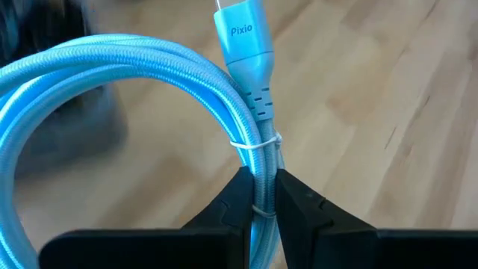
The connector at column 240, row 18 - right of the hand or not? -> no
